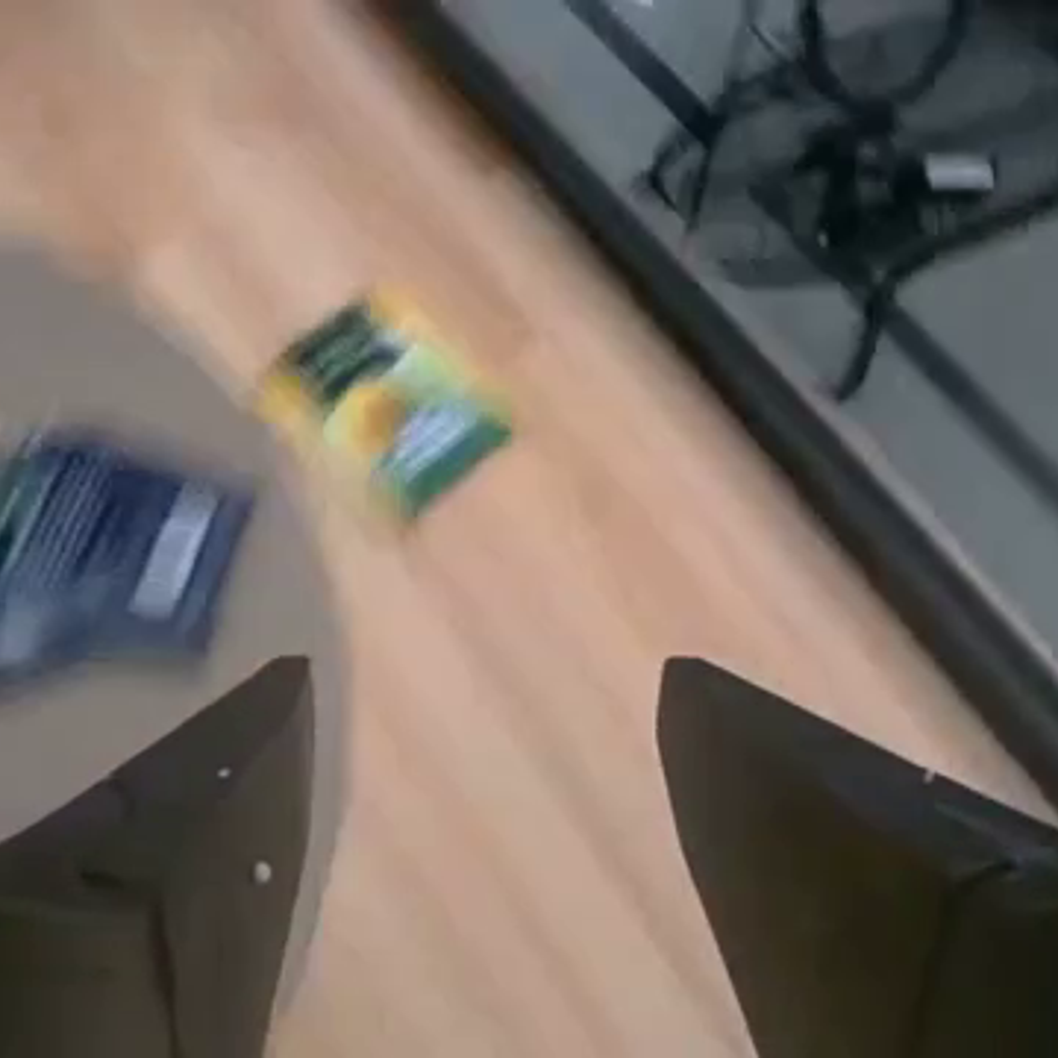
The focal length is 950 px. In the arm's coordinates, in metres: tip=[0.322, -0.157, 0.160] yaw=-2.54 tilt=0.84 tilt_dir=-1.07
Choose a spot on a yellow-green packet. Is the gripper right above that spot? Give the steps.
Yellow-green packet: pixel (380, 398)
Where the gripper would land: (377, 889)
Gap right in the picture ~ -0.002 m
Gap up in the picture ~ 0.158 m
Picture right, in the arm's axes = (cos(yaw), sin(yaw)) = (cos(-2.54), sin(-2.54)) = (-0.824, -0.566)
Picture up, in the arm's axes = (-sin(yaw), cos(yaw)) = (0.566, -0.824)
Move = gap right * picture right + gap up * picture up = -0.002 * (-0.824, -0.566) + 0.158 * (0.566, -0.824) = (0.091, -0.129) m
Target = tip + move = (0.322, -0.157) + (0.091, -0.129) = (0.413, -0.286) m
Distance to move = sqrt(0.091**2 + (-0.129)**2) = 0.158 m
Lined up (within 0.02 m)? 0.158 >= 0.02, so no
